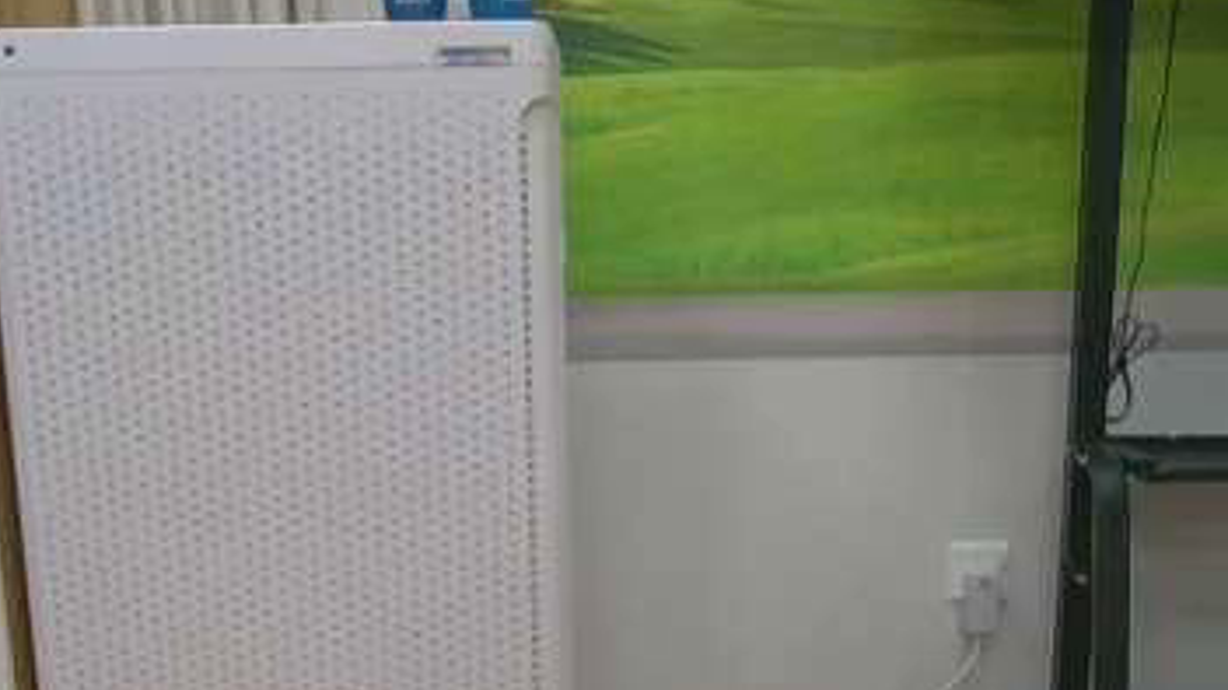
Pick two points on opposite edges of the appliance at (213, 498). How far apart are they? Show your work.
Actual size ≈ 55.5 cm
Edge pixels: (17, 503), (560, 491)
Size in the image = √((560 − 17)² + (503 − 491)²) = 543 px
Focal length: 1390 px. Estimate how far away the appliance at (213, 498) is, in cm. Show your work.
Distance = focal length × actual size ÷ size in the image = 1390 × 55.5 ÷ 543 = 142.1 cm
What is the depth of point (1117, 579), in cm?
165.8
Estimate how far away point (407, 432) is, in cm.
138.8
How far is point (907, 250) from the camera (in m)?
1.827
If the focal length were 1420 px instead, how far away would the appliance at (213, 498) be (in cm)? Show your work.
Distance = focal length × actual size ÷ size in the image = 1420 × 55.5 ÷ 543 = 145.1 cm
